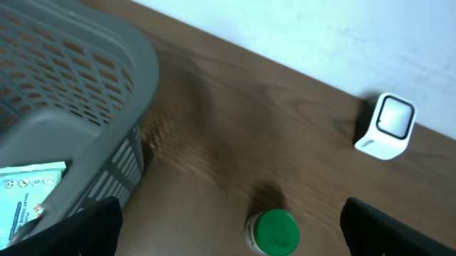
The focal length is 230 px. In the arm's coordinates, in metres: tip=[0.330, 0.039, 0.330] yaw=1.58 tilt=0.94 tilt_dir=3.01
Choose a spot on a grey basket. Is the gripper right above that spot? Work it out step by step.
Grey basket: pixel (78, 128)
Going straight down, the gripper lands at: (190, 236)
Offset right in the picture ≈ -0.211 m
Offset up in the picture ≈ 0.166 m
Picture right, in the arm's axes = (cos(yaw), sin(yaw)) = (cos(1.58), sin(1.58)) = (-0.009, 1.000)
Picture up, in the arm's axes = (-sin(yaw), cos(yaw)) = (-1.000, -0.009)
Move = offset right · picture right + offset up · picture up = -0.211 · (-0.009, 1.000) + 0.166 · (-1.000, -0.009) = (-0.164, -0.212) m
Goal = tip + move = (0.330, 0.039) + (-0.164, -0.212) = (0.166, -0.173) m
Distance to move = √((-0.164)² + (-0.212)²) = 0.268 m
Lined up (within 0.02 m)? 0.268 ≥ 0.02, so no
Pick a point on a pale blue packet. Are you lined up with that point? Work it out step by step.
Pale blue packet: pixel (32, 188)
Going straight down, the gripper lands at: (190, 236)
Offset right in the picture ≈ -0.237 m
Offset up in the picture ≈ 0.056 m
Picture right, in the arm's axes = (cos(yaw), sin(yaw)) = (cos(1.58), sin(1.58)) = (-0.009, 1.000)
Picture up, in the arm's axes = (-sin(yaw), cos(yaw)) = (-1.000, -0.009)
Move = offset right · picture right + offset up · picture up = -0.237 · (-0.009, 1.000) + 0.056 · (-1.000, -0.009) = (-0.054, -0.238) m
Goal = tip + move = (0.330, 0.039) + (-0.054, -0.238) = (0.276, -0.199) m
Distance to move = √((-0.054)² + (-0.238)²) = 0.244 m
Lined up (within 0.02 m)? 0.244 ≥ 0.02, so no
